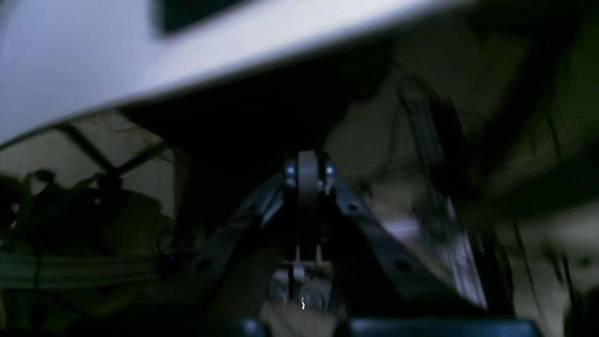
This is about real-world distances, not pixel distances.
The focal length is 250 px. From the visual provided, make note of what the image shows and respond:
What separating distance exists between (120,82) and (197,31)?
7.6cm

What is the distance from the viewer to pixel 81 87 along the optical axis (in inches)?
8.50

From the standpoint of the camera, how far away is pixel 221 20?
187 millimetres

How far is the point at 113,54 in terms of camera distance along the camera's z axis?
0.699 ft

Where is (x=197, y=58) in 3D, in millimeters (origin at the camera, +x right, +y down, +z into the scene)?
(-78, -82, 184)

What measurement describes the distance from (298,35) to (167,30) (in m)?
0.11

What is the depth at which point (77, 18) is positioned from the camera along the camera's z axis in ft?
0.79

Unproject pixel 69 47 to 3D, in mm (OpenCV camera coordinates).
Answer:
(-222, -117, 235)

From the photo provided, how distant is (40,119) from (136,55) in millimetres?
111

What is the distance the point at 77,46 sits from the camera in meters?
0.23

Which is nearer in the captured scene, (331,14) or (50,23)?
(331,14)

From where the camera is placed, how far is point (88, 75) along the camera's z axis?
0.22 meters

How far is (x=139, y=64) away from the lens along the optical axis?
20.1 centimetres

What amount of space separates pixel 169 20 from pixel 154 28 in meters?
0.01

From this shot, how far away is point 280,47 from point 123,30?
0.509ft

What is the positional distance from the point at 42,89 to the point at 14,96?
4.4 cm

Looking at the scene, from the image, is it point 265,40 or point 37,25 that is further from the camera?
point 37,25

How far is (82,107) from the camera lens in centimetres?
20.9

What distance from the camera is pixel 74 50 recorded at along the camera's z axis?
23.2cm

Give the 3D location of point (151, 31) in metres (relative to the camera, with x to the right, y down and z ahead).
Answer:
(-0.125, -0.115, 0.206)
